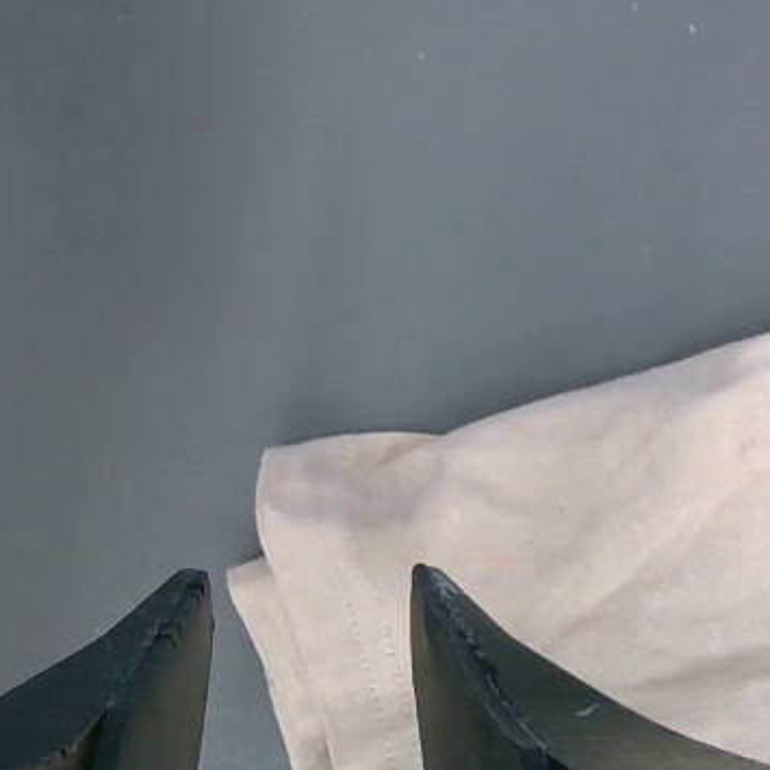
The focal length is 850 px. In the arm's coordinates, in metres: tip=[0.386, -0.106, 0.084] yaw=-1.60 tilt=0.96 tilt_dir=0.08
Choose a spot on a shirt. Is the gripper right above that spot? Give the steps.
Shirt: pixel (682, 523)
Where the gripper would land: (346, 579)
Error right in the picture ≈ 0.077 m
Error up in the picture ≈ 0.013 m
Picture right, in the arm's axes = (cos(yaw), sin(yaw)) = (cos(-1.60), sin(-1.60)) = (-0.029, -1.000)
Picture up, in the arm's axes = (-sin(yaw), cos(yaw)) = (1.000, -0.029)
Move = error right * picture right + error up * picture up = 0.077 * (-0.029, -1.000) + 0.013 * (1.000, -0.029) = (0.011, -0.077) m
Goal = tip + move = (0.386, -0.106) + (0.011, -0.077) = (0.397, -0.183) m
Length of the move = sqrt(0.011^2 + (-0.077)^2) = 0.078 m
Lined up (within 0.02 m)? 0.078 >= 0.02, so no
